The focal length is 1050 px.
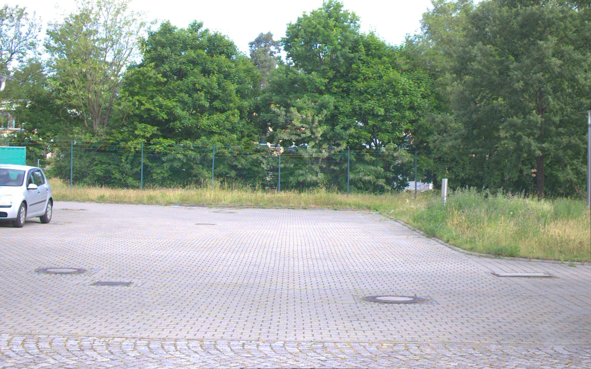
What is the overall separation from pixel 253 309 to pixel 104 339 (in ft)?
9.79

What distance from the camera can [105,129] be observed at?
59.7 m

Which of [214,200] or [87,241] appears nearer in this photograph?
[87,241]

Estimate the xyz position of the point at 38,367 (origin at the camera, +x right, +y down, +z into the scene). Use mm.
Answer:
(-1905, 1390, 7892)

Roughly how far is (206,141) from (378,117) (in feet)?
31.1

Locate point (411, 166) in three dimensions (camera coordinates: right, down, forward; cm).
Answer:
(677, -79, 6037)

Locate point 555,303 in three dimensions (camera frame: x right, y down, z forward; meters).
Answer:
(3.20, 1.48, 12.86)

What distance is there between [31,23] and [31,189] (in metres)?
37.3

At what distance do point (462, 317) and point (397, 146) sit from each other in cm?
4540

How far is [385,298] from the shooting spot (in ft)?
43.0

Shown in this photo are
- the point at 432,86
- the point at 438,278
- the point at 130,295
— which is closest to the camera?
the point at 130,295

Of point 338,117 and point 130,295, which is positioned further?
point 338,117

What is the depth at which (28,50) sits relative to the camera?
59998 millimetres

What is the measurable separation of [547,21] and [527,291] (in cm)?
2930

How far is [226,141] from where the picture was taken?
57.5 meters

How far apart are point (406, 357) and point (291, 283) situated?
6.47m

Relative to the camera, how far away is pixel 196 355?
849cm

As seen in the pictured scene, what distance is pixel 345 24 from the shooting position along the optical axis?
60.0 metres

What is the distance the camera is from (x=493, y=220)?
2219 cm

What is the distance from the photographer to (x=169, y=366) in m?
7.96

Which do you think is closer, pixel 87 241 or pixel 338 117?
pixel 87 241

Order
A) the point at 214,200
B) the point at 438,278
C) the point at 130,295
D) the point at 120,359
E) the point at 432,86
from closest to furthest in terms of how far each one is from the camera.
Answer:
the point at 120,359 → the point at 130,295 → the point at 438,278 → the point at 214,200 → the point at 432,86

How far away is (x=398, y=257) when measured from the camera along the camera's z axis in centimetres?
1908
